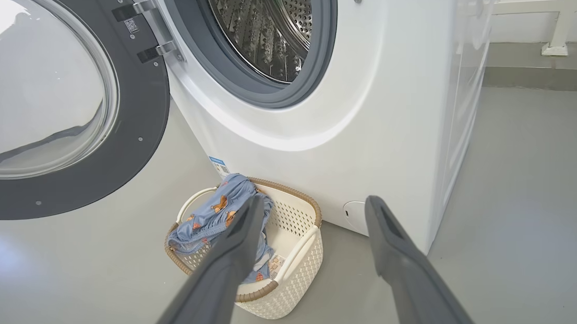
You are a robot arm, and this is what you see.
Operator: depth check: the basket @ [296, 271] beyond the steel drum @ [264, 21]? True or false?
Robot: false
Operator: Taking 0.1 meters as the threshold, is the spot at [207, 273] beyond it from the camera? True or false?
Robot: false
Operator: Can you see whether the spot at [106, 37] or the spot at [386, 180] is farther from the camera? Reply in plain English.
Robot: Of the spot at [106, 37] and the spot at [386, 180], the camera is farther from the spot at [106, 37].
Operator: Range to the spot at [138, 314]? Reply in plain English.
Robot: From the viewpoint of this photo, the spot at [138, 314] is 0.545 meters away.
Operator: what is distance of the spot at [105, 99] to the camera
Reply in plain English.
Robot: By my estimate, the spot at [105, 99] is 0.463 meters from the camera.
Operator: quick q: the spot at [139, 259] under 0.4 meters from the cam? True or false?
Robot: false
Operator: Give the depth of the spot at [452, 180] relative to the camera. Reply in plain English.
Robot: The depth of the spot at [452, 180] is 0.485 meters.
